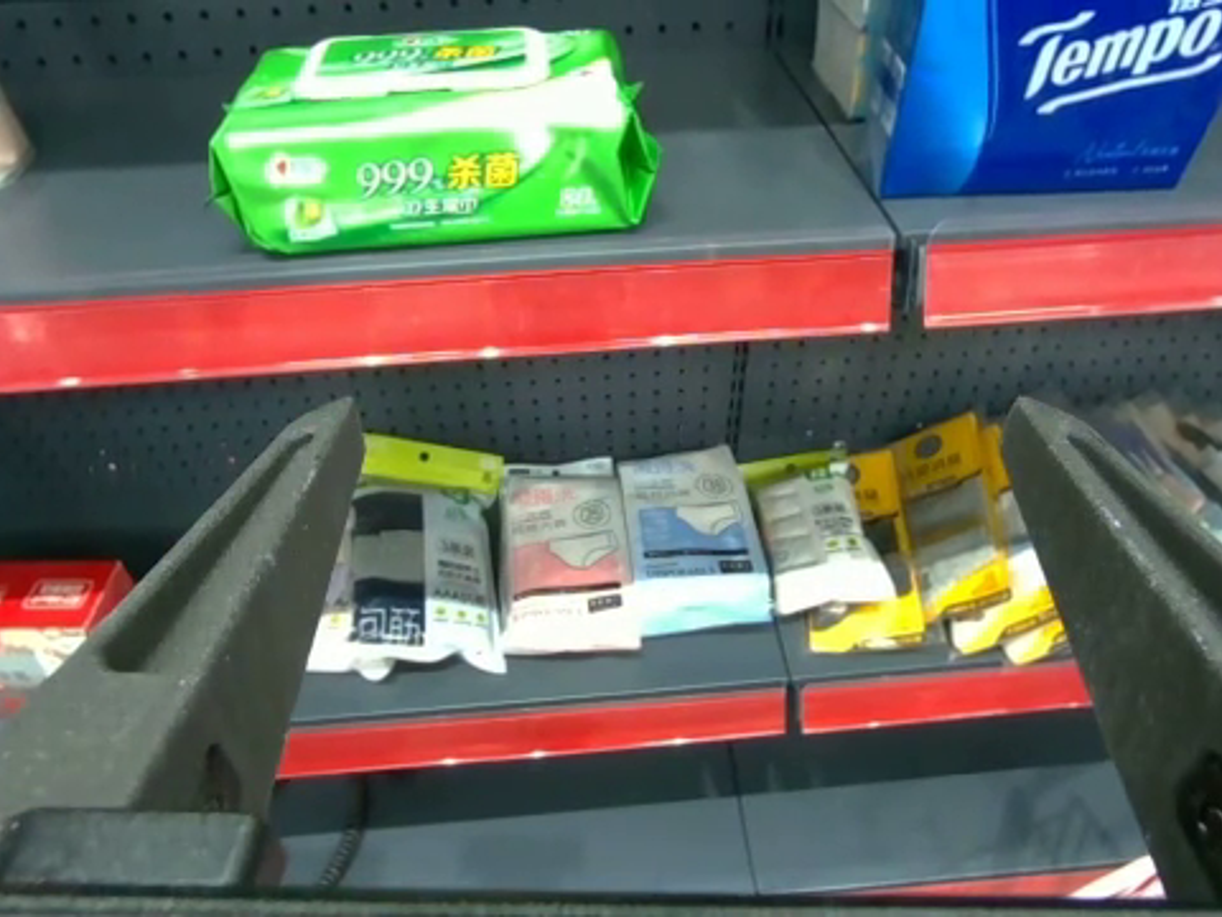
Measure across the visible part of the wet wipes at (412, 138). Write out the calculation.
Actual size ≈ 18.8 cm
Endpoints: (211, 153), (642, 122)
Apparent size = √((642 − 211)² + (153 − 122)²) = 432 px
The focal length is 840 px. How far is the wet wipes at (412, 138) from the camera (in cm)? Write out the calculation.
Distance = focal length × actual size / apparent size = 840 × 18.8 / 432 = 36.6 cm
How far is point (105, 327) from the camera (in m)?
0.382
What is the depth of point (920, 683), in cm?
70.9
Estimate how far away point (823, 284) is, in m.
0.394
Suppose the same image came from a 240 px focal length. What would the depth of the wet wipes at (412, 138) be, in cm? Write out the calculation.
Distance = focal length × actual size / apparent size = 240 × 18.8 / 432 = 10.4 cm
